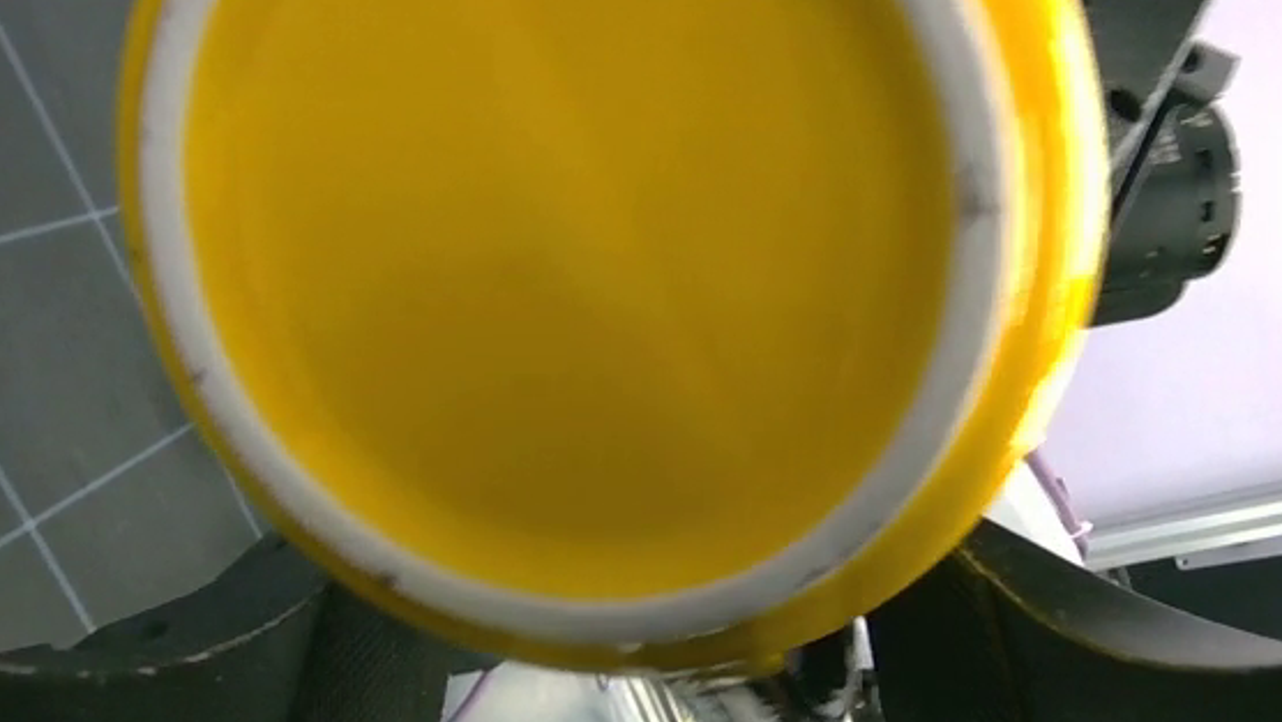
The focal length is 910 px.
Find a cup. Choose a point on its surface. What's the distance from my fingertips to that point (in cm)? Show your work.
Where the fingertips would meet: at (659, 473), depth ≈ 14.9 cm
Cup: at (586, 197), depth ≈ 6.7 cm
Ahead = object depth - fingertip depth = 6.7 - 14.9 = -8.2 cm
Right of the fingertips ≈ -0.4 cm
Down from the fingertips ≈ -3.0 cm
Straight-line distance = sqrt(ahead^2 + right^2 + down^2) = sqrt((-8.2)^2 + (-0.4)^2 + (-3.0)^2) = 8.7 cm
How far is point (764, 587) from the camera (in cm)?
6.9
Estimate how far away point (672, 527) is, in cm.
7.1
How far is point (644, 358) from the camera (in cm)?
6.9
